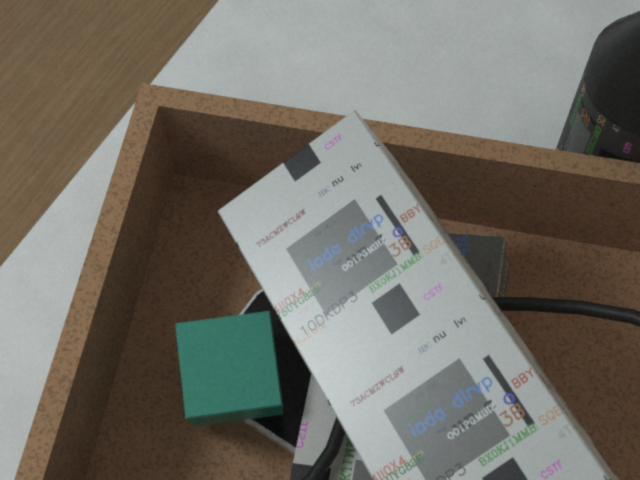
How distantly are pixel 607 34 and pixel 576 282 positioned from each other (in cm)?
14.4

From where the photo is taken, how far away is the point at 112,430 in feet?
1.903

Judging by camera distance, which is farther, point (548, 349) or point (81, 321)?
point (548, 349)

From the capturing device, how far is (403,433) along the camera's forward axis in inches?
17.56

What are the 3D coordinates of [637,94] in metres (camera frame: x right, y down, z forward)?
(0.153, -0.070, 0.532)

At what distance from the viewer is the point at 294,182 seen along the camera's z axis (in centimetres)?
49.9

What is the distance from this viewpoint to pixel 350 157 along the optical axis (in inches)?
19.39

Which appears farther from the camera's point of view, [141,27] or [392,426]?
[141,27]

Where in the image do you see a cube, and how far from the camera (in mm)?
(229, 369), 534 mm

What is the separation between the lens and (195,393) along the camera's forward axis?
530 millimetres

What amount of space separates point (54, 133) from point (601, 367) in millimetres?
983

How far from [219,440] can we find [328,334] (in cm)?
13.7

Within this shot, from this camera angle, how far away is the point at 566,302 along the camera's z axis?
1.721 ft

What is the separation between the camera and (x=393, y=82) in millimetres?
683

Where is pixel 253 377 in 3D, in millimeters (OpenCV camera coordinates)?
(-32, 67, 533)

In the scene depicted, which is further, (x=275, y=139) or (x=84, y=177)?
(x=84, y=177)

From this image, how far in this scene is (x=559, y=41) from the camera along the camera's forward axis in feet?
2.287

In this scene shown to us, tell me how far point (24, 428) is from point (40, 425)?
0.272 ft
